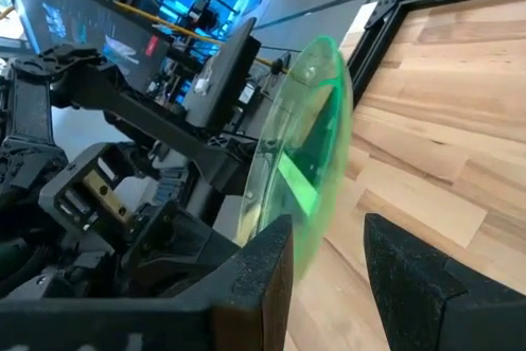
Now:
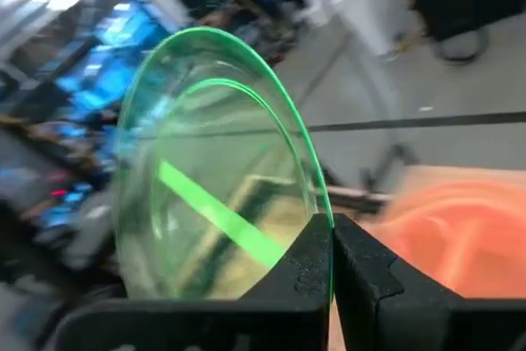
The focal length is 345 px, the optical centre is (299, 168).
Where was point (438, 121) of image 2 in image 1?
out of view
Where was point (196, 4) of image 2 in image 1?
out of view
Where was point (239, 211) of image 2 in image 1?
moved
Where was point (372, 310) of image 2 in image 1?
on the gripper
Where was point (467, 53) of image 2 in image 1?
out of view
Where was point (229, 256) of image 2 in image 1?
moved
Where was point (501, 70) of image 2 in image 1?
out of view
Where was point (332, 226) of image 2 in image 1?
on the gripper
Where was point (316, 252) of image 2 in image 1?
on the gripper
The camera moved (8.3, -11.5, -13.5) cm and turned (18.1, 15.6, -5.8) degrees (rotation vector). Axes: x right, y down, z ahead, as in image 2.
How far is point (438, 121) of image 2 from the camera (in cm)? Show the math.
In image 1: out of view, so can't triangulate
Estimated depth: about 190.3 cm
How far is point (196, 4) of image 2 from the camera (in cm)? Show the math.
In image 1: out of view, so can't triangulate
Estimated depth: about 455.4 cm
